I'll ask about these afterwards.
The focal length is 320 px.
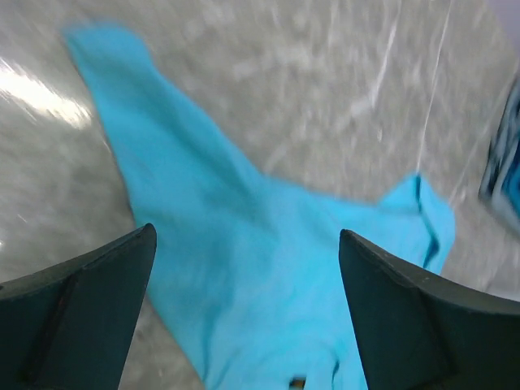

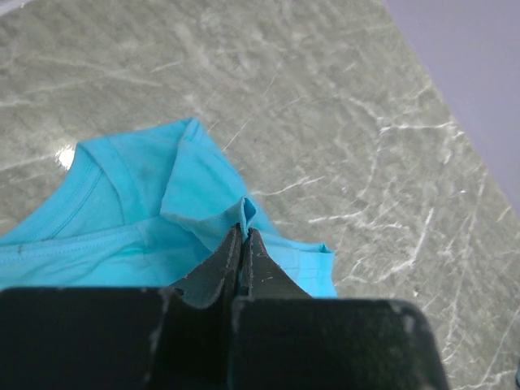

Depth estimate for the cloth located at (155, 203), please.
0.267 meters.
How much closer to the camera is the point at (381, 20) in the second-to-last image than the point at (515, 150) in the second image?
0.153 meters.
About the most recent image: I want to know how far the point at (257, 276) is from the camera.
0.088 meters.
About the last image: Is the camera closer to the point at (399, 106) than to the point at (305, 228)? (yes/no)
No.
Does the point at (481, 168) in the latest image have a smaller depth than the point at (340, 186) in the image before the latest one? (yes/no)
No.
